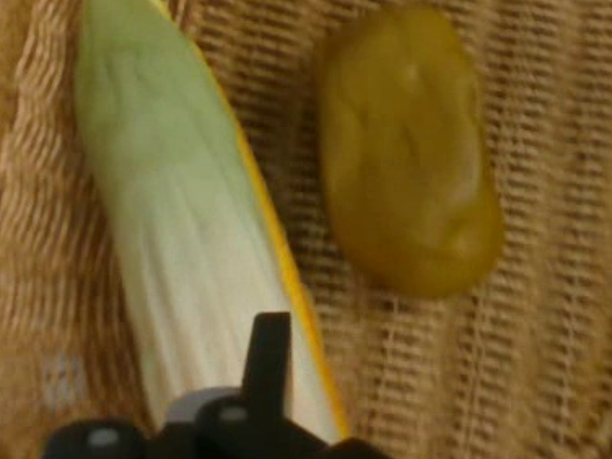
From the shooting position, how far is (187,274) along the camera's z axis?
0.909 ft

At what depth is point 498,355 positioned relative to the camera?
32.5 cm

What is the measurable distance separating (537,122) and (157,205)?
0.452 ft

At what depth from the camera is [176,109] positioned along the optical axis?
29.2 centimetres

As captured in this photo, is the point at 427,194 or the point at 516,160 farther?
the point at 516,160

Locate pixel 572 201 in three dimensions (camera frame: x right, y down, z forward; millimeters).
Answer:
(91, -10, 334)

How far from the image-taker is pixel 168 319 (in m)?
0.275

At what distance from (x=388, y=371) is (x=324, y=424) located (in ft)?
0.155

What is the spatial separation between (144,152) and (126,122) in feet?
0.038

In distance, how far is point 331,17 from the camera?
348 mm

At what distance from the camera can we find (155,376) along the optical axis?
0.277 metres

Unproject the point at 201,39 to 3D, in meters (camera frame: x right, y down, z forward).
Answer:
(-0.037, -0.067, 0.347)

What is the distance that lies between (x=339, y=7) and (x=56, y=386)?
16.0 centimetres

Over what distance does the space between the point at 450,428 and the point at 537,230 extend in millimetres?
72

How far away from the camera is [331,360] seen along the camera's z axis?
0.326 m

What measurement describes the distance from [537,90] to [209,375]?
156mm

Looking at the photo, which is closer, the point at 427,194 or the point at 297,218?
the point at 427,194

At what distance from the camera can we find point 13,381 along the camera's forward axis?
0.969ft

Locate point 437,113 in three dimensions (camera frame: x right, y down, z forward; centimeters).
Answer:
(3.9, -3.4, 28.8)

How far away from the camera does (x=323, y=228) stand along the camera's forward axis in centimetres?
33.4
